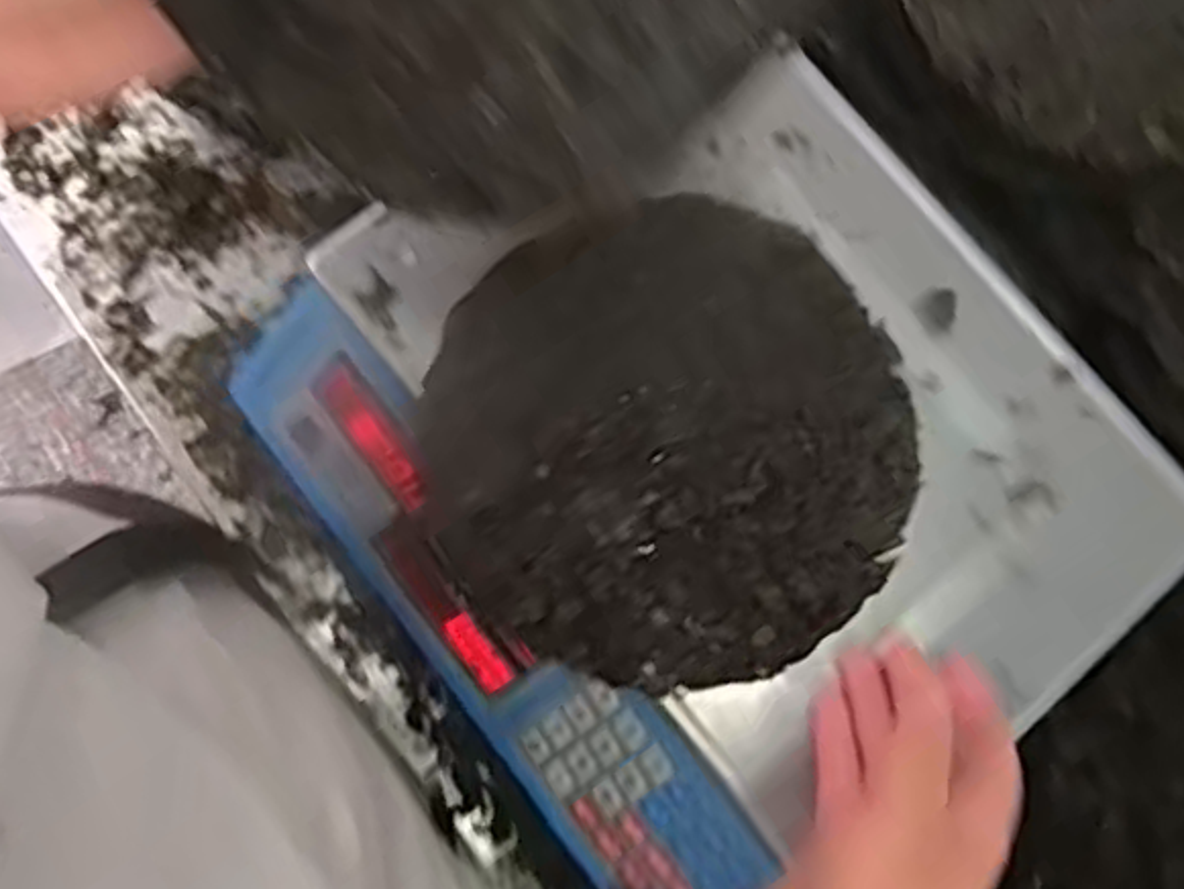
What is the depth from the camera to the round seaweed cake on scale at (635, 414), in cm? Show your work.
Edges: (412, 433), (919, 433)
Actual span across the view ≈ 20.3 cm
Span in the image = 919 - 412 = 507 px
Focal length ≈ 1180 px
Depth = focal length × actual span / span in the image = 1180 × 20.3 / 507 = 47.2 cm
